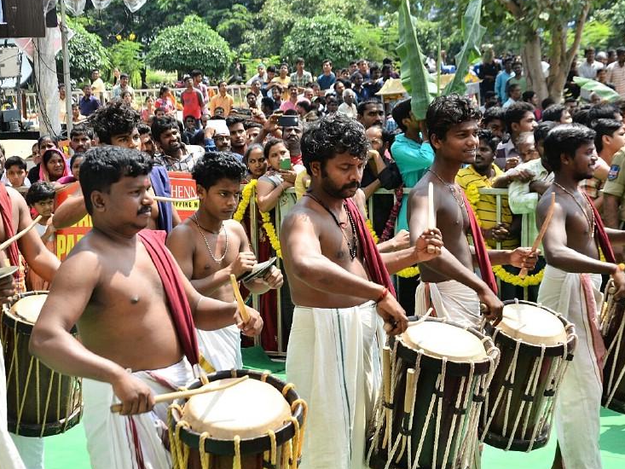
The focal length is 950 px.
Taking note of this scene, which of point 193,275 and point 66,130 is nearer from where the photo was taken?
point 193,275

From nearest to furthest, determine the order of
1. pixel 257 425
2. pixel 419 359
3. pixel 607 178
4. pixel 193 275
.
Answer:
pixel 257 425 → pixel 419 359 → pixel 193 275 → pixel 607 178

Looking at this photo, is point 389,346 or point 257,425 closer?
point 257,425

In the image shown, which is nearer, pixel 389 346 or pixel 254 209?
pixel 389 346

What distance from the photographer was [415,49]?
777 cm

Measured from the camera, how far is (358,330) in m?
4.52

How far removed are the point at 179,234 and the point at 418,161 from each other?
3143mm

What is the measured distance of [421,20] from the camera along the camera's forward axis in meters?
45.2

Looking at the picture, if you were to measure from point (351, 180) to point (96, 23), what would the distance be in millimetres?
45604

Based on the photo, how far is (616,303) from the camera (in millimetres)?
5699

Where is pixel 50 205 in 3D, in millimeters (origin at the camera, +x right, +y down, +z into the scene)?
(-2133, -240, 7692)

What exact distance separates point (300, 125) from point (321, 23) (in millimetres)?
26203

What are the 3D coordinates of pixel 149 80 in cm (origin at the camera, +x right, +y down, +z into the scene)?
(-690, -652, 4008)

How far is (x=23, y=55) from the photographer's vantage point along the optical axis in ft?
59.8

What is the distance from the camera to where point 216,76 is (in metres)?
36.1

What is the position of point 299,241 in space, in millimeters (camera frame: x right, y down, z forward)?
(-58, 33, 4320)

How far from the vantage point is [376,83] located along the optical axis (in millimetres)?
19295

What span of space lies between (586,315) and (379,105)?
5239 millimetres

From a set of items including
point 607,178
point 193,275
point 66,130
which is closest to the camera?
point 193,275

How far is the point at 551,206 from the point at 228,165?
1.84m

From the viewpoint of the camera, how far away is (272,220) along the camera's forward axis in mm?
8814

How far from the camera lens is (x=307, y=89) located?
20.3m

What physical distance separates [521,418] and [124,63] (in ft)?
117
